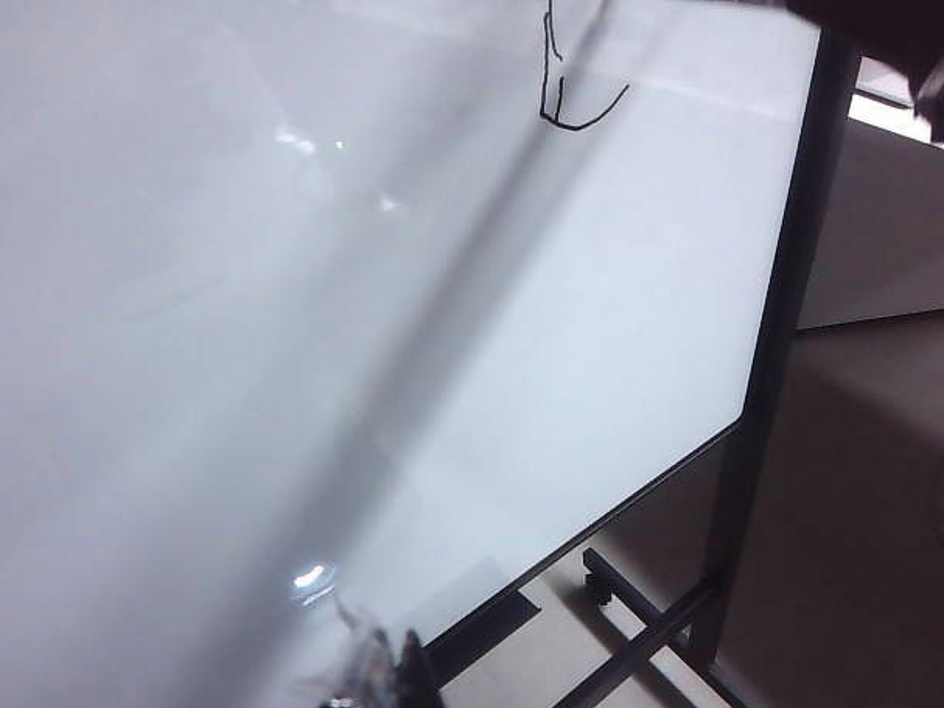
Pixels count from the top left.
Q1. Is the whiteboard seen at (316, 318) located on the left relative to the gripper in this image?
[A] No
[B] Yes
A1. [B]

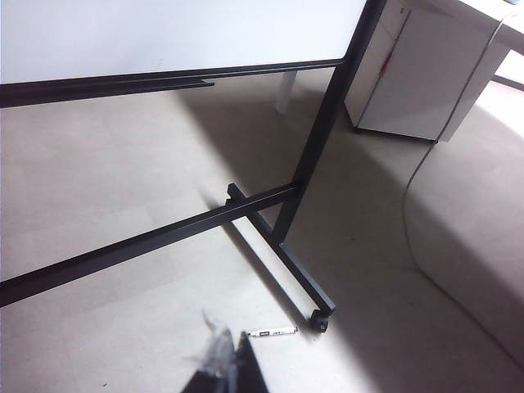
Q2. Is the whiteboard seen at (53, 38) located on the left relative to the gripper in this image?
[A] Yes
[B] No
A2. [A]

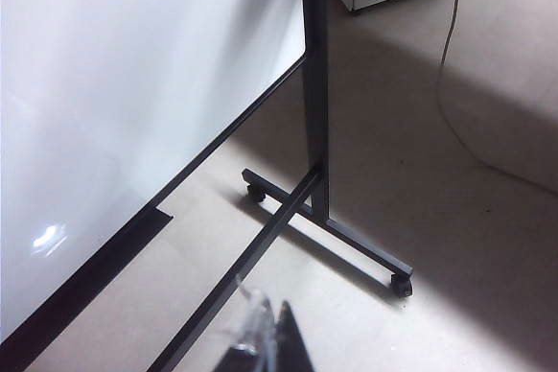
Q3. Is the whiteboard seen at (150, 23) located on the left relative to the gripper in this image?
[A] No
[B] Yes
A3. [B]

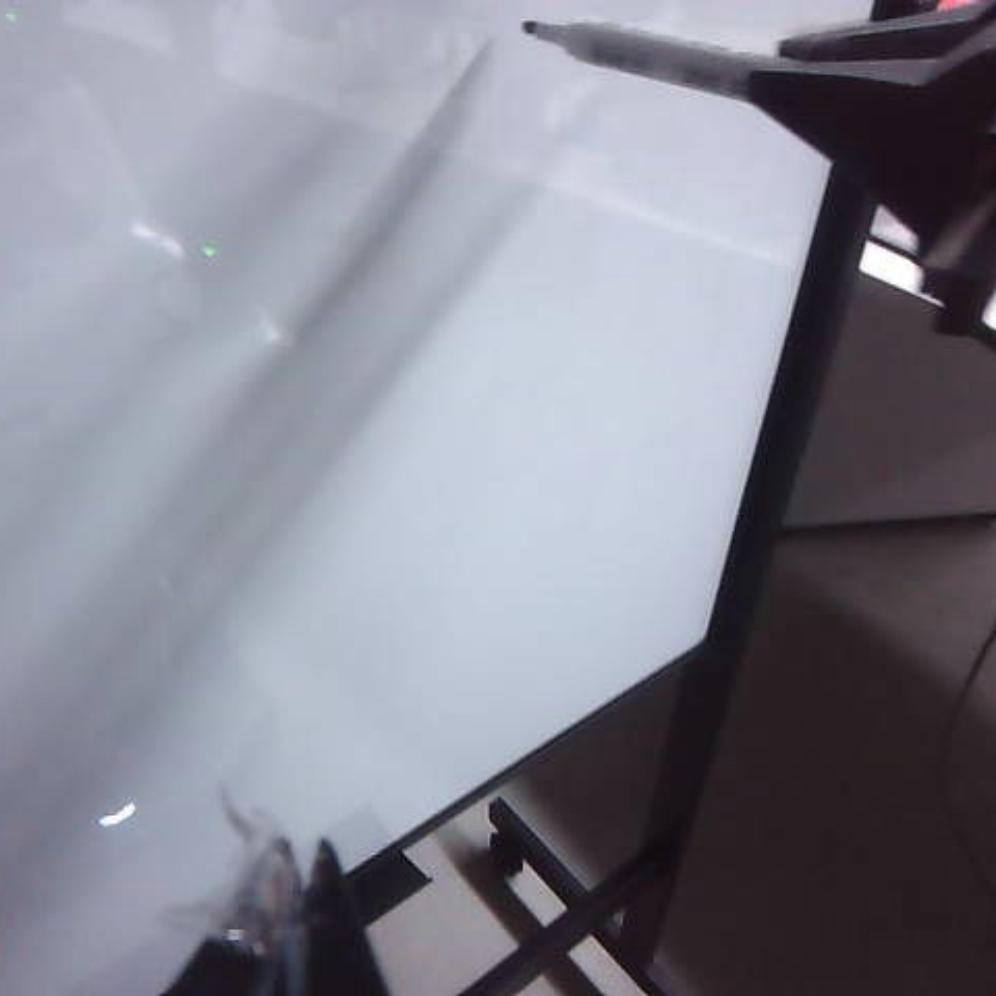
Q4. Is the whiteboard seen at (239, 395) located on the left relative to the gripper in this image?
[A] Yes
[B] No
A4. [A]

